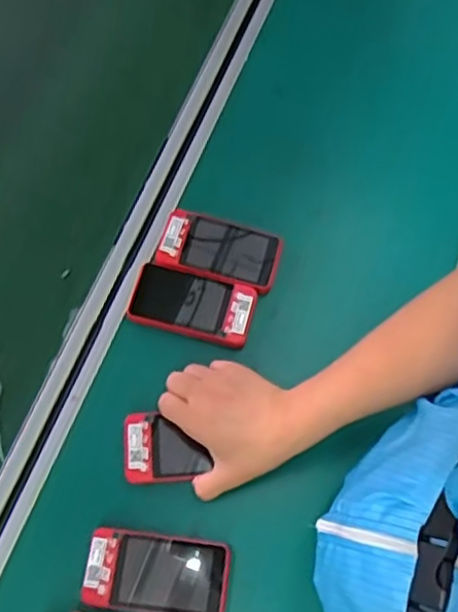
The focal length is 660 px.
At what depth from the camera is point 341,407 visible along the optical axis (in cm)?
51.5

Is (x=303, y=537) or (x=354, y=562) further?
(x=303, y=537)

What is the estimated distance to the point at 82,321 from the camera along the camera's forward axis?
661 millimetres

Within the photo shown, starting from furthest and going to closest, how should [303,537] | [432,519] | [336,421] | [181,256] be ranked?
[181,256]
[303,537]
[336,421]
[432,519]

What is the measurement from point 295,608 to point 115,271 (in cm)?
36.3

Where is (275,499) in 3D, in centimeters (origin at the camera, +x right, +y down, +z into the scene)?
(4.1, 17.2, 58.9)

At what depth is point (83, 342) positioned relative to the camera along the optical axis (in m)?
0.653

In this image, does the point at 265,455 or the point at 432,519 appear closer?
the point at 432,519

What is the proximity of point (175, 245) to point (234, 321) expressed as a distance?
9.9 centimetres

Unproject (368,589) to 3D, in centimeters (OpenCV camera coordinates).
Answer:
(8.4, 17.0, 39.4)

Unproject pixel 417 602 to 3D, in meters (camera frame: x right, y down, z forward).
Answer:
(0.103, 0.161, 0.359)

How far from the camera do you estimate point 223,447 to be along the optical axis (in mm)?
557

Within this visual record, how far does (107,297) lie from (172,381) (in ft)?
0.437

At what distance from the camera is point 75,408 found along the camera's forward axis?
2.085 feet

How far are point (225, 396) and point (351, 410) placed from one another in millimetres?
110

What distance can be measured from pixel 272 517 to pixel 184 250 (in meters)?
0.267

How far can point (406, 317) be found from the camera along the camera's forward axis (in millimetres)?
473

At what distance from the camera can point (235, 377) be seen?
58.2 centimetres

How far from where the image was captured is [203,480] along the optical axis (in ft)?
1.894

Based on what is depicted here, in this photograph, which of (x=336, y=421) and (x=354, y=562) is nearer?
(x=354, y=562)

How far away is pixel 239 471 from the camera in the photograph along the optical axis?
0.563m

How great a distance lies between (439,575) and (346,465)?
23.4cm

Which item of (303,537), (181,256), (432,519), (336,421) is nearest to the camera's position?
(432,519)
